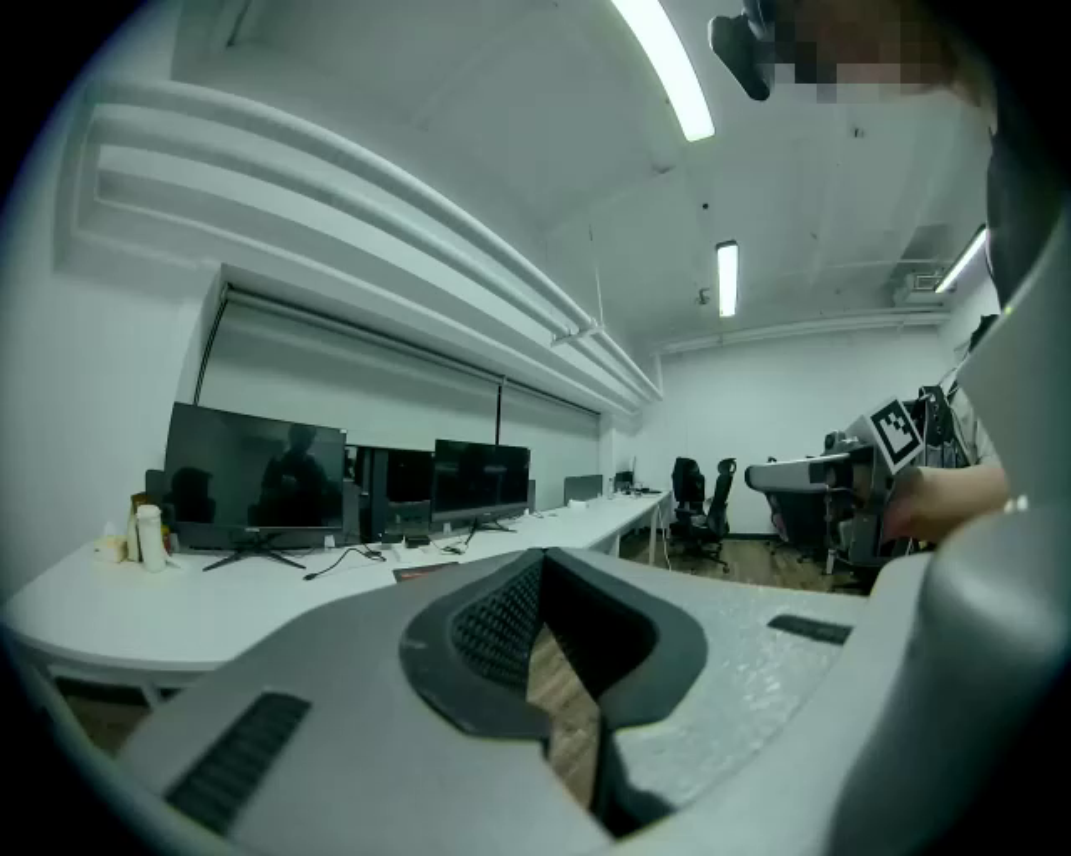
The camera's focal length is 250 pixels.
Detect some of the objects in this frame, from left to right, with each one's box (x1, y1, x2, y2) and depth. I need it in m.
black computer monitor: [432, 440, 530, 522], 1.170 m
black office chair: [671, 458, 736, 572], 2.214 m

